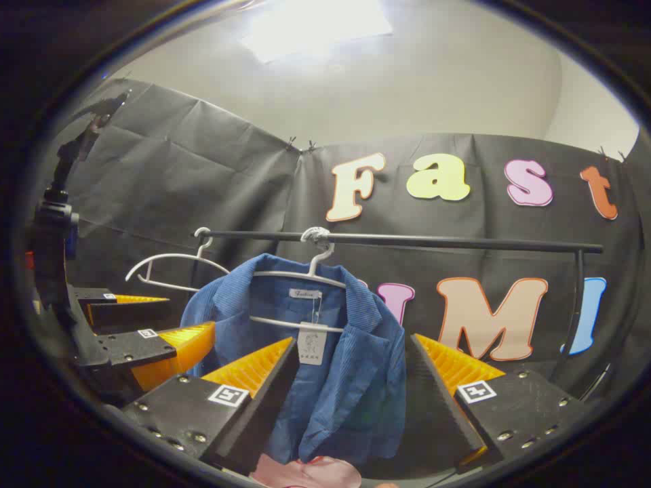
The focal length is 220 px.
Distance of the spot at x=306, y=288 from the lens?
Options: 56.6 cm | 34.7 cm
34.7 cm
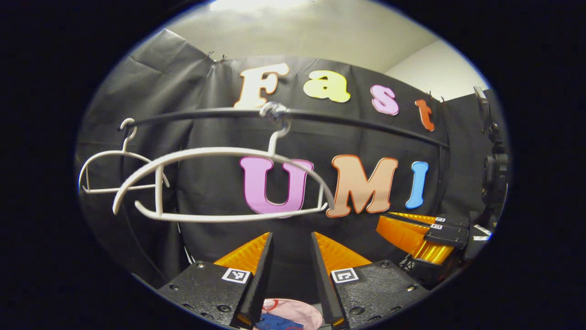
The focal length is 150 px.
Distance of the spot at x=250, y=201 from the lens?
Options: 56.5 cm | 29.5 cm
56.5 cm
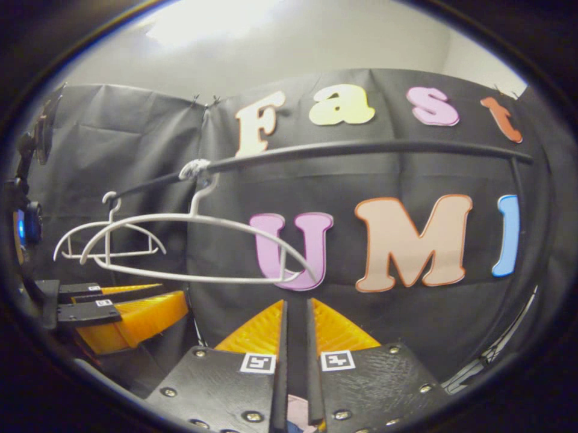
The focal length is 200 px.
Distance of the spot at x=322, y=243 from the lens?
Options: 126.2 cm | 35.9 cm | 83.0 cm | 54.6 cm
54.6 cm
